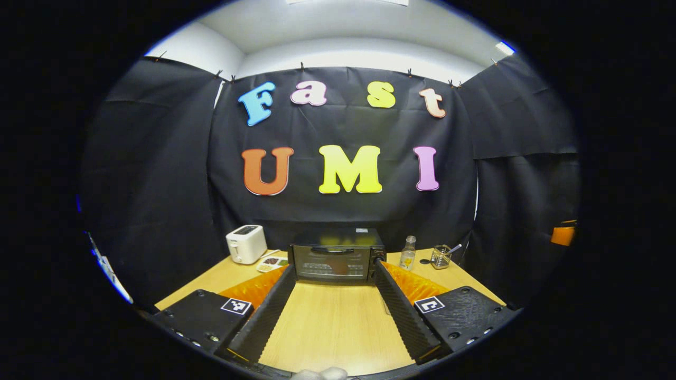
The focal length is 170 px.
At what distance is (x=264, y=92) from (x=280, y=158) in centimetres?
54.5

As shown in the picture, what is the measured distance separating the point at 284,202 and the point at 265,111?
0.625 meters

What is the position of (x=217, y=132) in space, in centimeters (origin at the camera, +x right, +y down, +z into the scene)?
(-72.3, -42.7, 78.3)

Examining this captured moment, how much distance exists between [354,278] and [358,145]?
72.0 cm

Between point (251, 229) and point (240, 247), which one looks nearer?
point (240, 247)

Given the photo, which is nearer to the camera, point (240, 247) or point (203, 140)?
point (240, 247)

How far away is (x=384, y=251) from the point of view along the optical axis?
0.478 metres

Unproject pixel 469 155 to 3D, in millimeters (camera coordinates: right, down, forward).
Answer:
(887, -283, 831)

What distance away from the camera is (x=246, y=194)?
0.835 metres

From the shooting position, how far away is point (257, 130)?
32.92 inches

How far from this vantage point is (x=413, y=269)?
0.579 metres

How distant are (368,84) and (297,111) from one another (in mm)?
494

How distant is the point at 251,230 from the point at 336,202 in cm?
44.7

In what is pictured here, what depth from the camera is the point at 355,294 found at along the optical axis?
0.471 metres

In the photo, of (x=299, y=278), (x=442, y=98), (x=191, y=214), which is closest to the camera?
(x=299, y=278)

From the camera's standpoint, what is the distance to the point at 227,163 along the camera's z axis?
0.804 metres

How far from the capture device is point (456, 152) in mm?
846

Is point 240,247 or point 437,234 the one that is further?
point 437,234

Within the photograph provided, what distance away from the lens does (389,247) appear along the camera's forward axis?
869 mm

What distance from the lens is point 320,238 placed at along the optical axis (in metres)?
0.568

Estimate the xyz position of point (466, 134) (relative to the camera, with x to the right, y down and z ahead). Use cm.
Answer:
(89.0, -46.0, 82.9)

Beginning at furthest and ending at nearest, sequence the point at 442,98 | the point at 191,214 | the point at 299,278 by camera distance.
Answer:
1. the point at 442,98
2. the point at 191,214
3. the point at 299,278

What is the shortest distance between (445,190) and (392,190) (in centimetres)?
35.5
